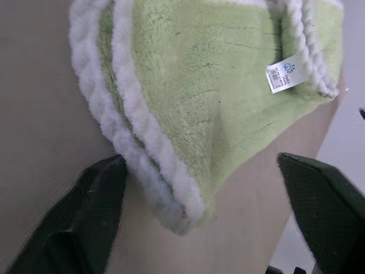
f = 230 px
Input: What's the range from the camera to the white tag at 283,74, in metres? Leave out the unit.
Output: 0.199
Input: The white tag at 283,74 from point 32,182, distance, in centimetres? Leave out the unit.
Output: 20.1
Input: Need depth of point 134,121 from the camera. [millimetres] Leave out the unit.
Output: 81
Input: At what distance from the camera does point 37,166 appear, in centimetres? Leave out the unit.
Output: 7.4
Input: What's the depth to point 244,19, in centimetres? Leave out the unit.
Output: 15.0
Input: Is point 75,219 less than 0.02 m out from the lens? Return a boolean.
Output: False
